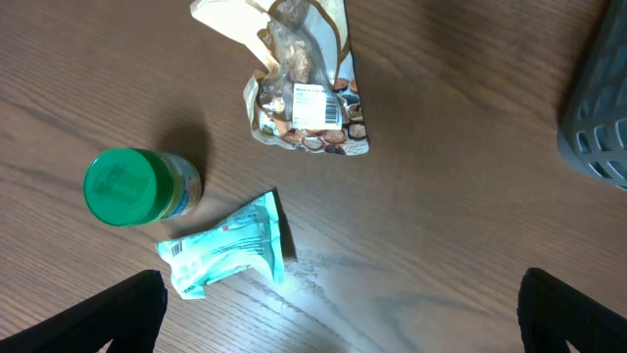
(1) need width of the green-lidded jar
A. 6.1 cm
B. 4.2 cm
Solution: A
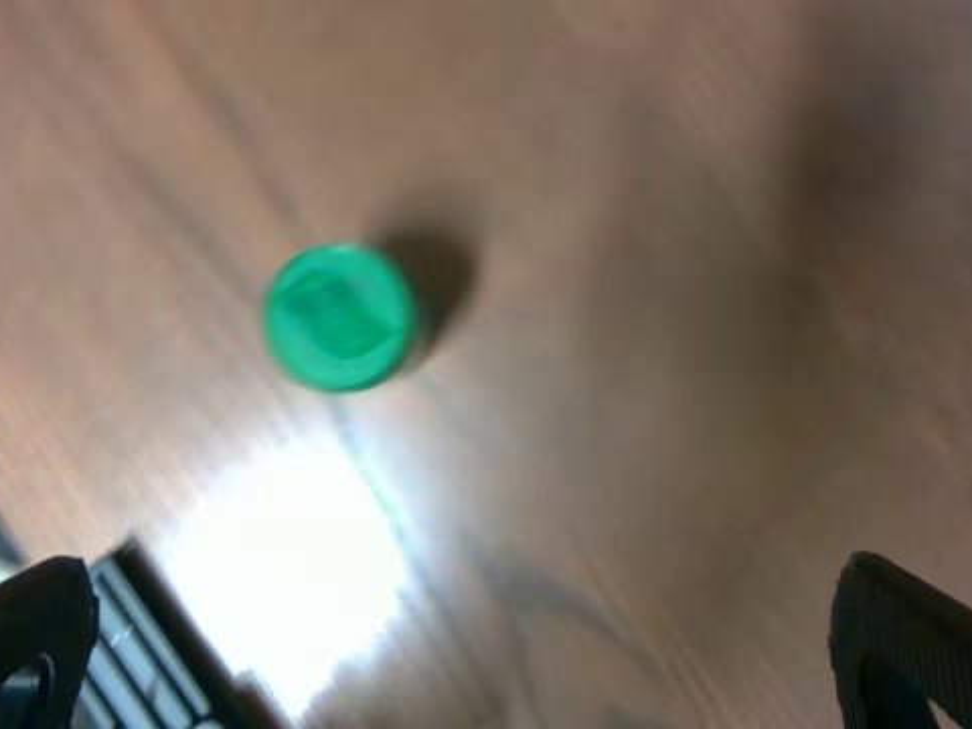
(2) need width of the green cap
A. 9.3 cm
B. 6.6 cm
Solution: B
